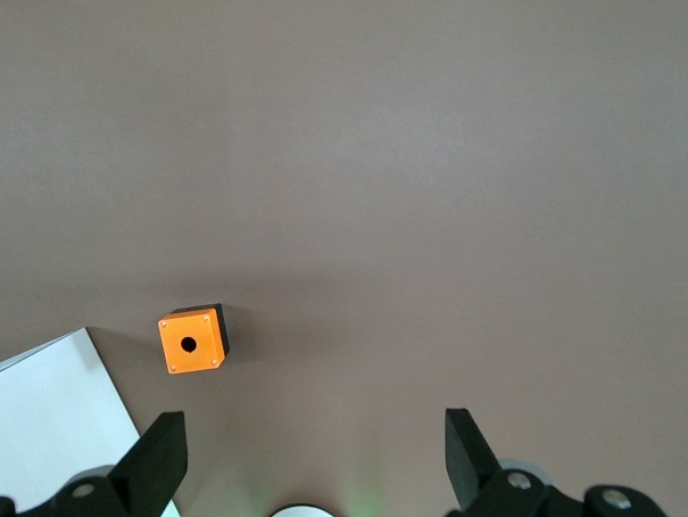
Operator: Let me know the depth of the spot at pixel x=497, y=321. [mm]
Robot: 660
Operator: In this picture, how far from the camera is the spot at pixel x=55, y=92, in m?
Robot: 0.61
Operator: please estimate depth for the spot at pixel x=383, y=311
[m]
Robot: 0.66
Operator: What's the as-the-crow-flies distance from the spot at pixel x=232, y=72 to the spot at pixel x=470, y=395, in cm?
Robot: 59
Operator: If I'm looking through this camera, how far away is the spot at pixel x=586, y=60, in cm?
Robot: 60
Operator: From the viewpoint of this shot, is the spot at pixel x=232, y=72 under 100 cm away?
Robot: yes
